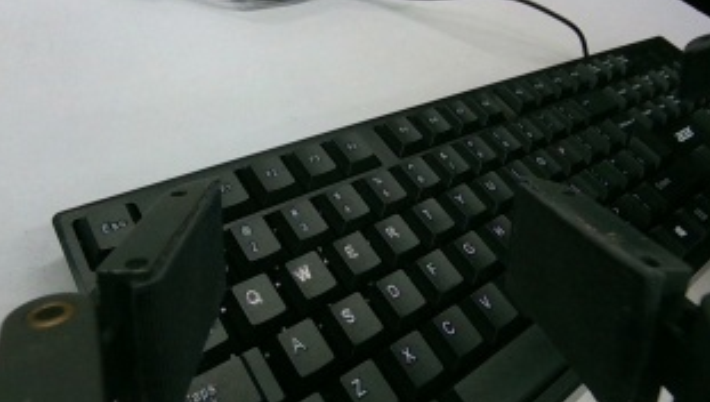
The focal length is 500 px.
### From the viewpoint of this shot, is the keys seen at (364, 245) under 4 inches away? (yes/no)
no

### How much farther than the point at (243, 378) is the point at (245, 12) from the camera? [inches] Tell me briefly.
Just about 5.8 inches.

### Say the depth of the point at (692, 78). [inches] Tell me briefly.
The point at (692, 78) sits about 8.2 inches away.

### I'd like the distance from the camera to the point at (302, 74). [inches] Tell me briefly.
The depth is 10.2 inches.

